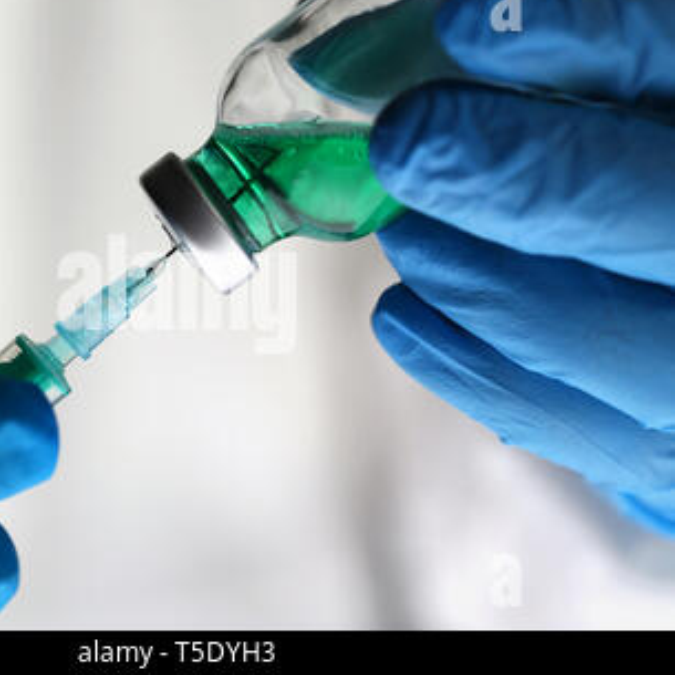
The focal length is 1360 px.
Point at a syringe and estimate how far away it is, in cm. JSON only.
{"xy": [21, 368], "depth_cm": 19.0}
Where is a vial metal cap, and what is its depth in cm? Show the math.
Pixel: (198, 224)
Endpoints: (156, 164), (240, 284)
Span in pixels = √((240 − 156)² + (284 − 164)²) = 146 px
Actual span ≈ 2.0 cm
Distance from the camera = focal length × actual span ÷ span in pixels = 1360 × 2.0 ÷ 146 = 18.6 cm
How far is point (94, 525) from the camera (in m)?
0.245
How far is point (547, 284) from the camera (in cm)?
20.0
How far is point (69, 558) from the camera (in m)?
0.244
